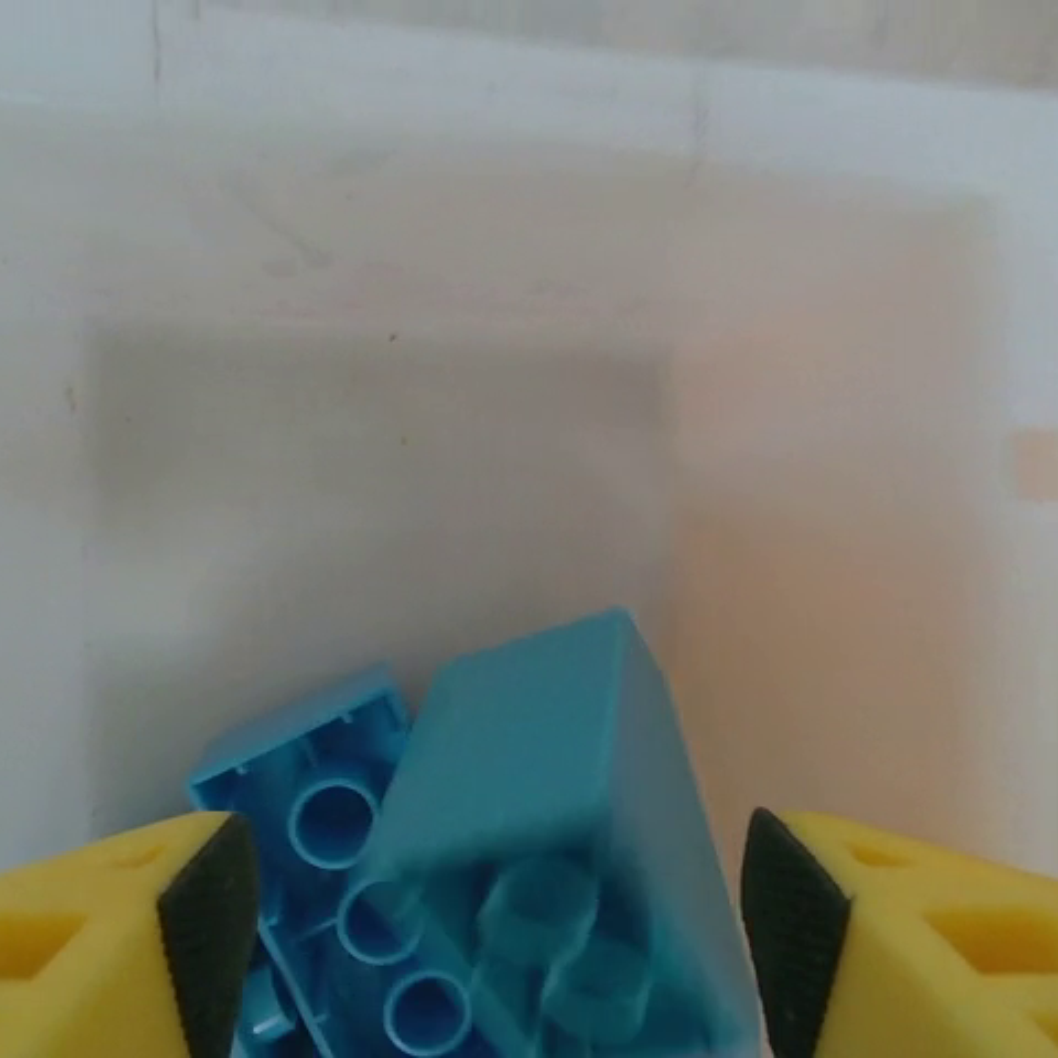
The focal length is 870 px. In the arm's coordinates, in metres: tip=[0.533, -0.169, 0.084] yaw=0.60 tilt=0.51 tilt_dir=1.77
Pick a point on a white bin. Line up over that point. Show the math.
White bin: pixel (254, 353)
Spot straight below the gripper: (501, 859)
Error right in the image: about -0.029 m
Error up in the image: about 0.064 m
Image right, in the arm's axes = (cos(yaw), sin(yaw)) = (cos(0.60), sin(0.60)) = (0.825, 0.565)
Image up, in the arm's axes = (-sin(yaw), cos(yaw)) = (-0.565, 0.825)
Move = error right * image right + error up * image up = -0.029 * (0.825, 0.565) + 0.064 * (-0.565, 0.825) = (-0.060, 0.036) m
Goal = tip + move = (0.533, -0.169) + (-0.060, 0.036) = (0.473, -0.133) m
Distance to move = sqrt((-0.060)^2 + 0.036^2) = 0.070 m
Already lined up (within 0.02 m)? 0.070 >= 0.02, so no
